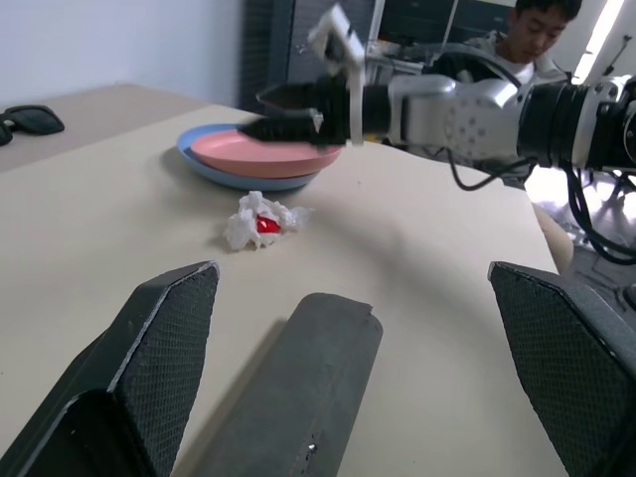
Query: which one is more distant the spot at <135, 294> or the blue plate at <231, 179>
Result: blue plate at <231, 179>
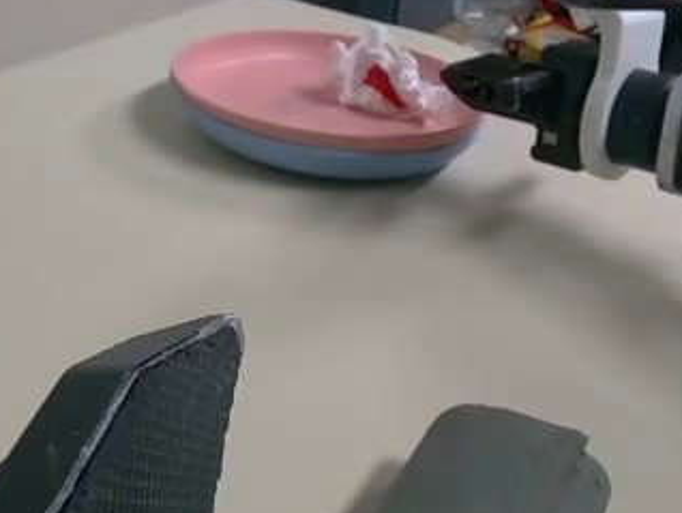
Query: which one is more distant the blue plate at <320, 153> or the spot at <560, 473>
Result: blue plate at <320, 153>
